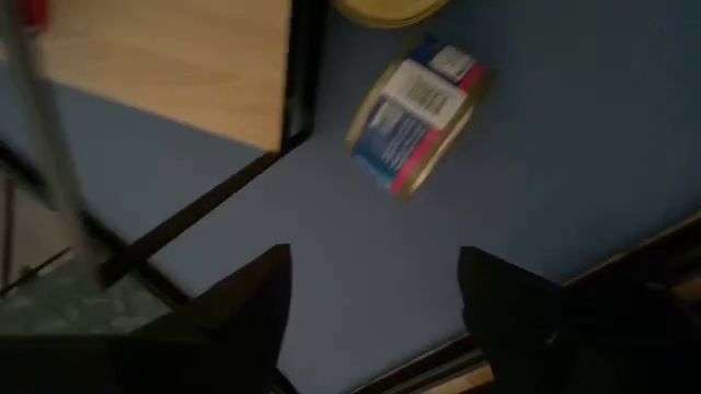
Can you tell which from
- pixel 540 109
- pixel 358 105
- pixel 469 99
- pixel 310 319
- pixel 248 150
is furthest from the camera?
pixel 310 319

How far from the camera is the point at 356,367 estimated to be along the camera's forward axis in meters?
0.388

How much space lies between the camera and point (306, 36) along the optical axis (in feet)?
0.808

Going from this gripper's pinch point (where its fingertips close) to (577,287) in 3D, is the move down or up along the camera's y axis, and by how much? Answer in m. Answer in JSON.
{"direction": "down", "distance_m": 0.044}

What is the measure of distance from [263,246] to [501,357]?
0.981 ft

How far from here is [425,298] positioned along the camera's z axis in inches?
12.40

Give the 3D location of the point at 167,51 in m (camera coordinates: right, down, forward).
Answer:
(-0.125, -0.100, 0.236)

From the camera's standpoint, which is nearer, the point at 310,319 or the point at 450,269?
the point at 450,269

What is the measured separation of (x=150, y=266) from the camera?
44.7 centimetres

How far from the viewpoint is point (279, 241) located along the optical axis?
0.346 m

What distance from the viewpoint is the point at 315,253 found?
336 millimetres

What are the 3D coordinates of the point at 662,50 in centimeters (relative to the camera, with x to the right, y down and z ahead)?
(16.2, -7.8, 18.4)

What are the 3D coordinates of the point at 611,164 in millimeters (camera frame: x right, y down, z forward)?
(160, -22, 216)

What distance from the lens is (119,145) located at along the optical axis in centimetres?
36.4

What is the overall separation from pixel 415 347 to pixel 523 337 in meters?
0.292

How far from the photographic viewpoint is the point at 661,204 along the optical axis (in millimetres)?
216

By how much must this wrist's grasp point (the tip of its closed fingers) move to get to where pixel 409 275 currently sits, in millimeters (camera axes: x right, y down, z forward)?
(39, 46, 201)

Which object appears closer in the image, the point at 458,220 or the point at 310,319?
the point at 458,220

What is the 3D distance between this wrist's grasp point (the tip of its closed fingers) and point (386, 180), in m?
0.081

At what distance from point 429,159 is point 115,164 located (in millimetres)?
363

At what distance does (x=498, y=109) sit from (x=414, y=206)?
9.4 cm

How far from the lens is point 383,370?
0.376m

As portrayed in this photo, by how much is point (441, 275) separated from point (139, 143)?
0.317m

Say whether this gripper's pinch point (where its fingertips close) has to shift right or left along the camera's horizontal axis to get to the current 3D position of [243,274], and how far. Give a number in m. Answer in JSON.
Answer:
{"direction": "left", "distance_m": 0.035}

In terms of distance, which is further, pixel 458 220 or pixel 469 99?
pixel 458 220

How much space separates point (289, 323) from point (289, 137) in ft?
0.736

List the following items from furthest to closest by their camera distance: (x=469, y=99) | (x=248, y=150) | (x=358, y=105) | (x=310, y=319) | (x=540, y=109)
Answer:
(x=310, y=319), (x=248, y=150), (x=358, y=105), (x=540, y=109), (x=469, y=99)
